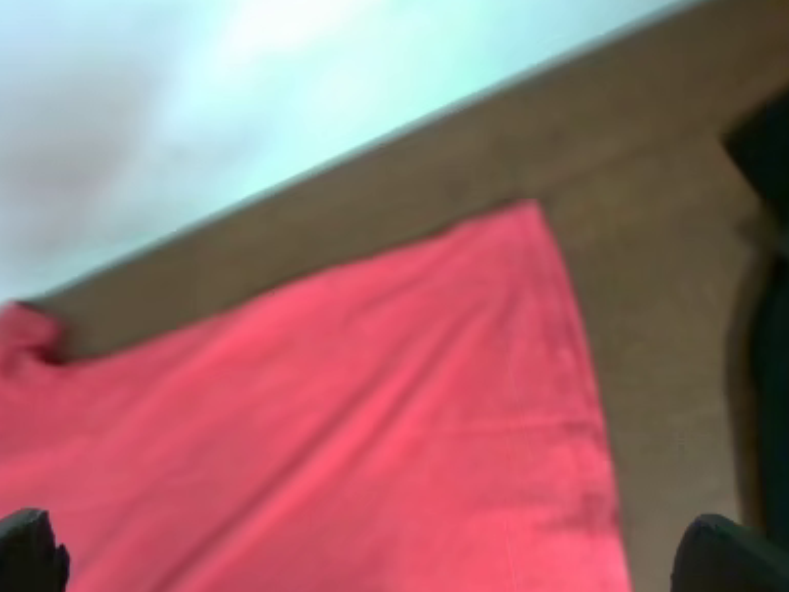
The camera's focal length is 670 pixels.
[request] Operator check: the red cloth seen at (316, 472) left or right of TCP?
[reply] Left
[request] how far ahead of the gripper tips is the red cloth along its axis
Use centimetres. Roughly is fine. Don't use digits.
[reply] Thirty-two centimetres
